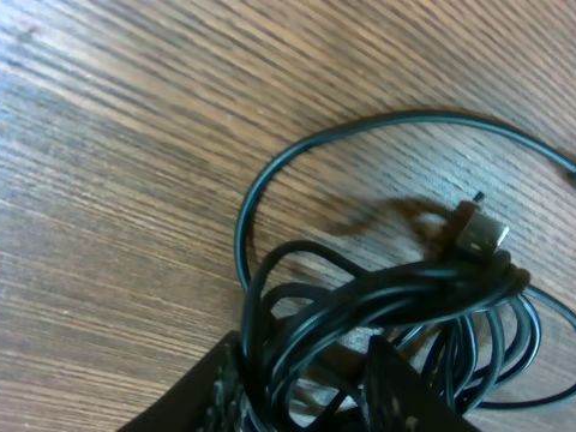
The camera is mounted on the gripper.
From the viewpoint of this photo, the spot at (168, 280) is 12.1 centimetres away.
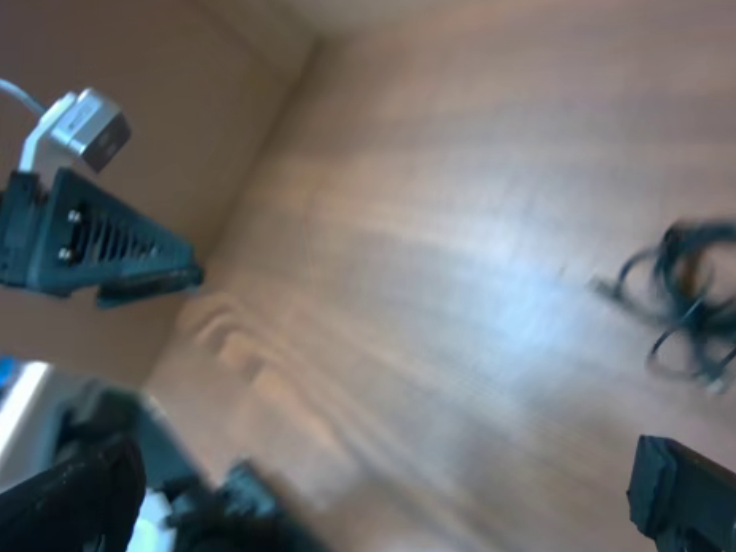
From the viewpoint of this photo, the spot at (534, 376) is 46.3 centimetres away.
